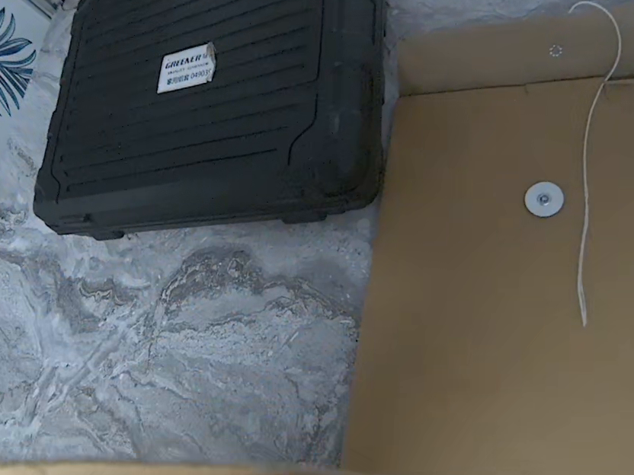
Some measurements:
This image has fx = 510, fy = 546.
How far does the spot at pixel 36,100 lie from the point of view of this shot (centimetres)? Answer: 69.4cm
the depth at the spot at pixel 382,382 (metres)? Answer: 0.395m
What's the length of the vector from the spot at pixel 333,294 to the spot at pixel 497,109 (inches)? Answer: 7.5in
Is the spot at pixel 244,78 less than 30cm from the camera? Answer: no
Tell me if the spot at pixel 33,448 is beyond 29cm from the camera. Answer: yes
